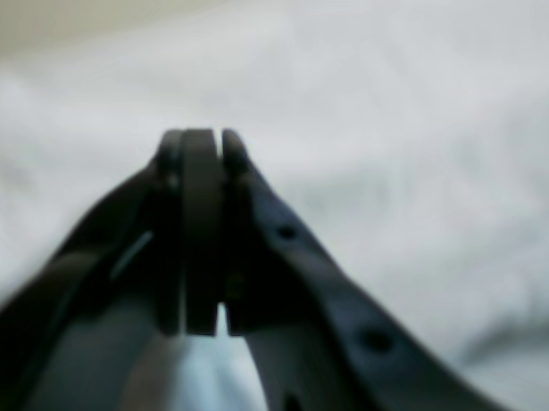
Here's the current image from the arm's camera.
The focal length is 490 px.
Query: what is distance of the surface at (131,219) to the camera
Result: The photo places the surface at (131,219) at a depth of 3.4 inches.
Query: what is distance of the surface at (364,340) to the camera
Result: The photo places the surface at (364,340) at a depth of 2.6 inches.
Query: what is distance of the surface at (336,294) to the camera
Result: The photo places the surface at (336,294) at a depth of 2.9 inches.
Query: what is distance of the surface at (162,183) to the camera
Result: The photo places the surface at (162,183) at a depth of 3.9 inches.
